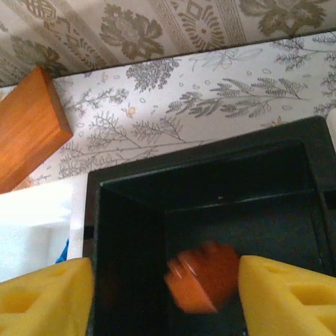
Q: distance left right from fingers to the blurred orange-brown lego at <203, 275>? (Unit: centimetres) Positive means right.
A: +1.9
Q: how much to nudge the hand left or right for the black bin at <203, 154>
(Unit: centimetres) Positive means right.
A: +1.8
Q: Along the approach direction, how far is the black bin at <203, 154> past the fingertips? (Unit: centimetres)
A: 4.9
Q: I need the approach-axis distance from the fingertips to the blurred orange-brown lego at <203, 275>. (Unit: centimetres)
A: 3.2
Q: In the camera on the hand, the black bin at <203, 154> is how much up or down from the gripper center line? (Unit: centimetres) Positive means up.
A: +2.2
